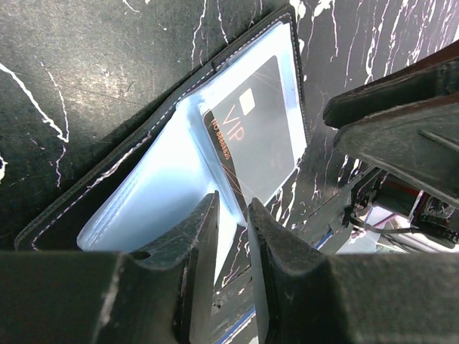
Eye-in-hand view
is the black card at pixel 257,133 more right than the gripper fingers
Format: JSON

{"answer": true}

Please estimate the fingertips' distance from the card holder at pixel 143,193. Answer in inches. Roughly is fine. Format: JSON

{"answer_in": 2}

